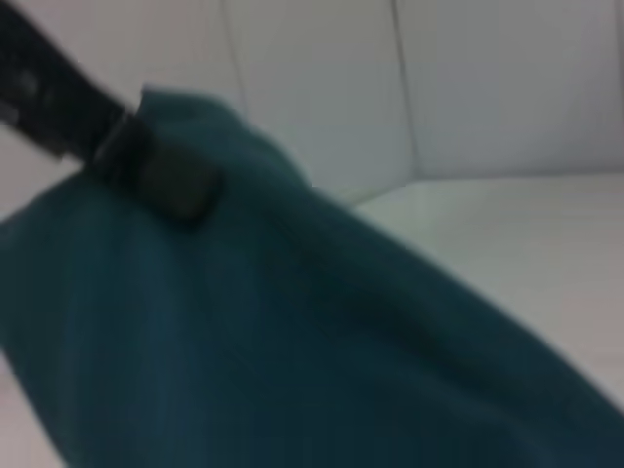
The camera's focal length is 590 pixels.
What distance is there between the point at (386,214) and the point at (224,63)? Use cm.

approx 34.2 centimetres

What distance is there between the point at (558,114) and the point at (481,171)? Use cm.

approx 17.1 centimetres

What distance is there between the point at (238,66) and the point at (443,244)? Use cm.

approx 41.0 centimetres

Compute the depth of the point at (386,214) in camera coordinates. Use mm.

Close to 957 millimetres.

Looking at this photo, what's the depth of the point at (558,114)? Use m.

Close to 0.975 metres.

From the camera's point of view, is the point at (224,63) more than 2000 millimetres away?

no

